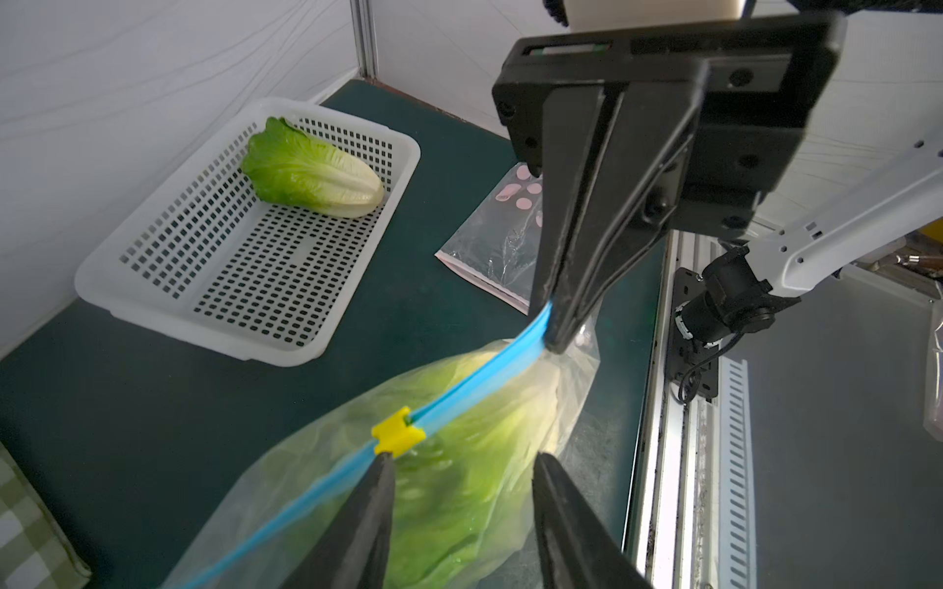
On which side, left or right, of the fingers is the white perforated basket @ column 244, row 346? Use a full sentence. The white perforated basket @ column 244, row 346 is positioned to the gripper's left.
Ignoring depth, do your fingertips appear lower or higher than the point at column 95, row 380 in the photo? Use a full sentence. The fingertips are lower in the photo.
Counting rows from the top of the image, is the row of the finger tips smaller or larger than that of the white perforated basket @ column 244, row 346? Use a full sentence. The row number is larger for the finger tips.
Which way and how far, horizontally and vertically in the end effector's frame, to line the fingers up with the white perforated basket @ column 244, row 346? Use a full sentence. Aligning the claw with the white perforated basket @ column 244, row 346 in the gripper frame takes 21.1 cm left and 10.4 cm down.
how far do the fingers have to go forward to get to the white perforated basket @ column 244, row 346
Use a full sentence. The forward offset of the white perforated basket @ column 244, row 346 from the gripper's fingertips along the tool axis is 19.4 cm.
